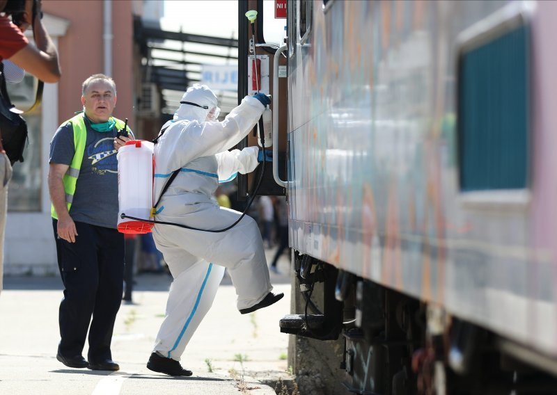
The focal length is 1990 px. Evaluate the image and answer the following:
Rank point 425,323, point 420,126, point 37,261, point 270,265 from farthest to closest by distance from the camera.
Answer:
1. point 270,265
2. point 37,261
3. point 425,323
4. point 420,126

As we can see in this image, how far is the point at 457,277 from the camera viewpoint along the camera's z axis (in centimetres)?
432

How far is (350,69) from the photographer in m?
7.10

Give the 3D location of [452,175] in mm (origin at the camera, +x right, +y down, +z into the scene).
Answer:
(393, -50, 4508)

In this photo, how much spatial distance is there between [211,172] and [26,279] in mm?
16927

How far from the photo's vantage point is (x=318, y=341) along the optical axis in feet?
43.1

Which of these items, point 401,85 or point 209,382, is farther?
point 209,382

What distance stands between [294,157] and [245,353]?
5.80 m

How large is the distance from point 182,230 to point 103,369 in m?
1.49

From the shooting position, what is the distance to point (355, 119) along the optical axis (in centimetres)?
679

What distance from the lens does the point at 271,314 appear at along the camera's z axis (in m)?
21.7

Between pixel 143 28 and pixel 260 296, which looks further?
pixel 143 28

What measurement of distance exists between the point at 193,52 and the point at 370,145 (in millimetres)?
28395

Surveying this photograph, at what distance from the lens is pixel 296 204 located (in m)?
10.3

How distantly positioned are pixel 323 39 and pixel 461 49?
4.13 meters

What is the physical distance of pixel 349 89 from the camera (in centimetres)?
713

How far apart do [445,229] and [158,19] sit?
28287 mm

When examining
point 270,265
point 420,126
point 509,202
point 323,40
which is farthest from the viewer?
point 270,265

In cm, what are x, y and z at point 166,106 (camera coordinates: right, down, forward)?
(-285, -232, 5053)

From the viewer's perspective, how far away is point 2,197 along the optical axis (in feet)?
27.6

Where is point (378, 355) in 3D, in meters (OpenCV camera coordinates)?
(0.41, 0.64, 8.16)

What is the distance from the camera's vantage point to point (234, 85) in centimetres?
3102

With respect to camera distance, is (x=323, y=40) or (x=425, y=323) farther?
(x=323, y=40)
